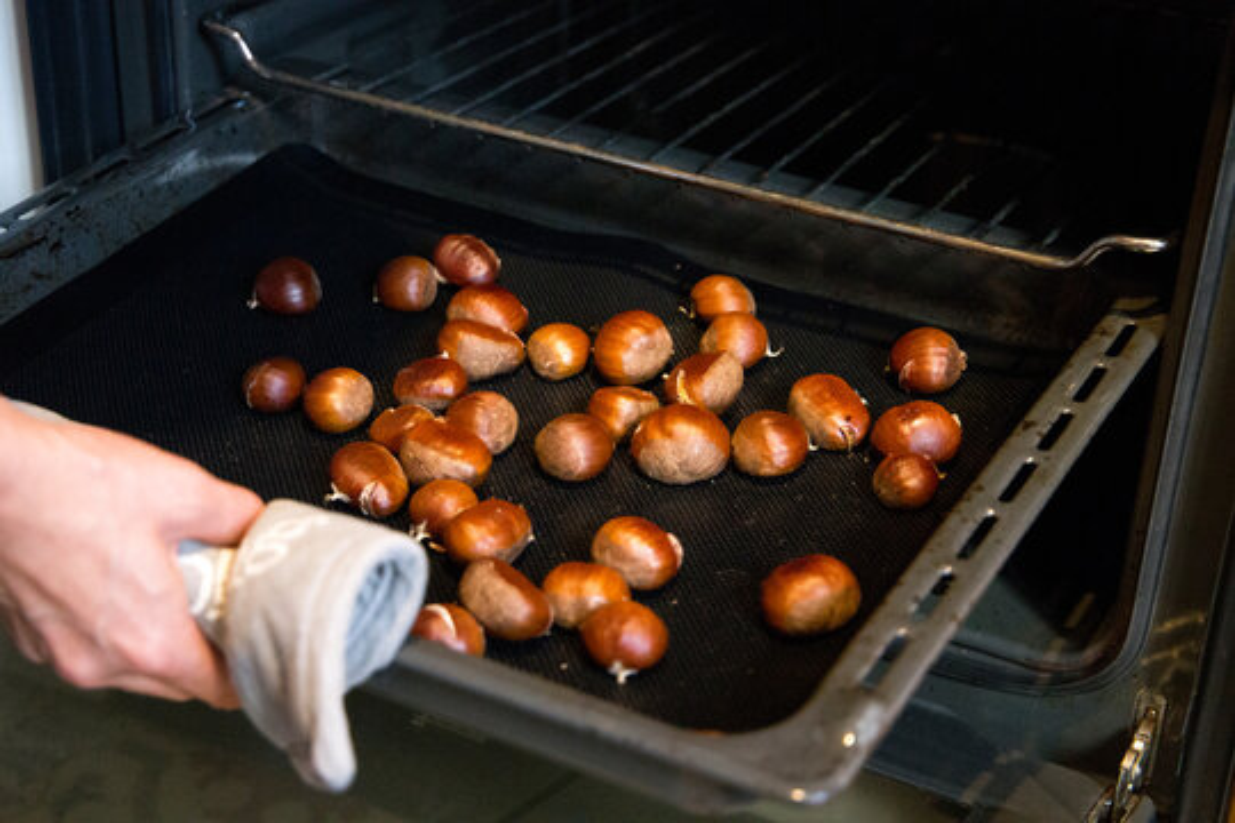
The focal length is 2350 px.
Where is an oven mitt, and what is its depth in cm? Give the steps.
Position in the image: (307, 622)
Edges: (305, 780), (307, 506)
Span in the image = sqrt((307 - 305)**2 + (780 - 506)**2) = 274 px
Actual span ~ 8.9 cm
Depth = focal length * actual span / span in the image = 2350 * 8.9 / 274 = 76.3 cm
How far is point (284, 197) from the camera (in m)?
1.12
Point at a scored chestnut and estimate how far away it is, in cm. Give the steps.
Position in the image: (504, 600)
Edges: (465, 570), (547, 632)
Span in the image = sqrt((547 - 465)**2 + (632 - 570)**2) = 103 px
Actual span ~ 3.7 cm
Depth = focal length * actual span / span in the image = 2350 * 3.7 / 103 = 84.4 cm
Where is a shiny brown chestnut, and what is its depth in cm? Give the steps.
Position in the image: (810, 595)
Edges: (762, 604), (858, 586)
Span in the image = sqrt((858 - 762)**2 + (604 - 586)**2) = 98 px
Actual span ~ 3.6 cm
Depth = focal length * actual span / span in the image = 2350 * 3.6 / 98 = 86.3 cm
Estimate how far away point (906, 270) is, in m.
1.02
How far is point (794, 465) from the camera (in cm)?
95.2
